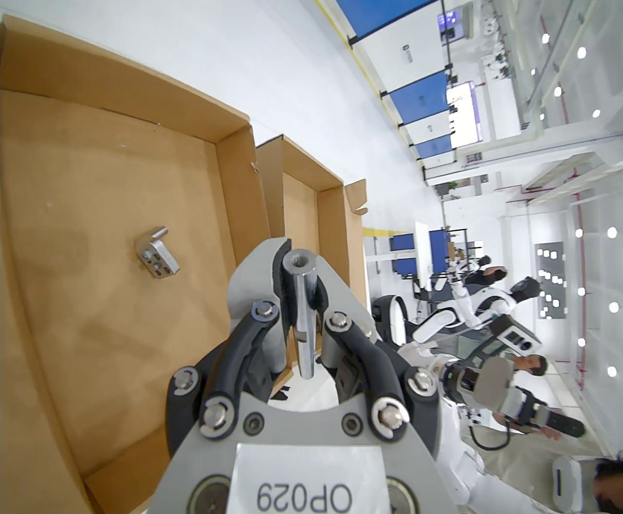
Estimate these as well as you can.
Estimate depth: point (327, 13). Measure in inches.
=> ~92.6 in.
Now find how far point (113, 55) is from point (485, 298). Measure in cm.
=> ~269.3 cm.
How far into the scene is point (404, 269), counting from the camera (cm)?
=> ~351.6 cm.
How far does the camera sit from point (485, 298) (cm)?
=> ~207.8 cm.
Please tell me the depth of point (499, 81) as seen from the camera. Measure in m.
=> ~5.026 m.
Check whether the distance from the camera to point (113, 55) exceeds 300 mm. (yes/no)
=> No.
